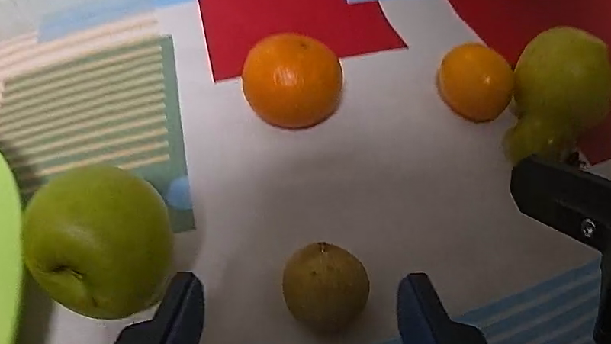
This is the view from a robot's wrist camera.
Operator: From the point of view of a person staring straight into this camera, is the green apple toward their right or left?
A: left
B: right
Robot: B: right
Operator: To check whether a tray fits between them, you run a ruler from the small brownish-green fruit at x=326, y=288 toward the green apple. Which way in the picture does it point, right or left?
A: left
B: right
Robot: A: left
